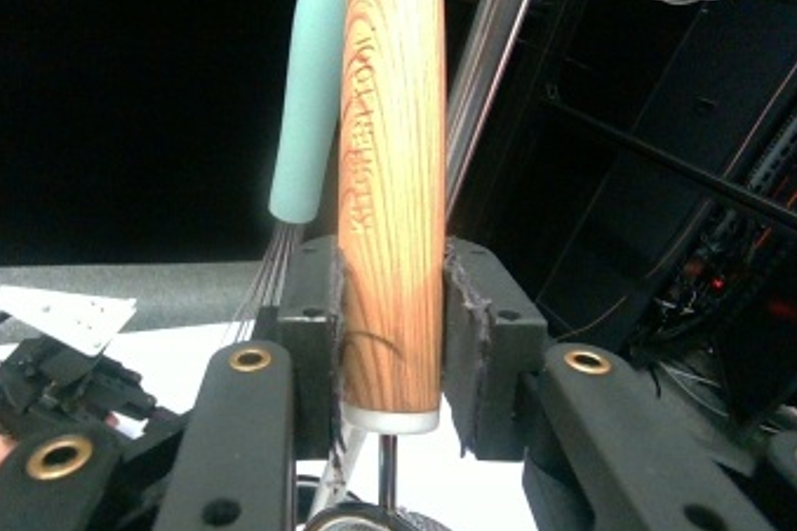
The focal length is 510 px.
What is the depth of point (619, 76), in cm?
134.9
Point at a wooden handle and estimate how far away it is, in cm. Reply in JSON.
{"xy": [393, 212], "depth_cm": 9.6}
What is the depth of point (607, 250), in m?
1.480
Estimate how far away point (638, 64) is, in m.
1.310
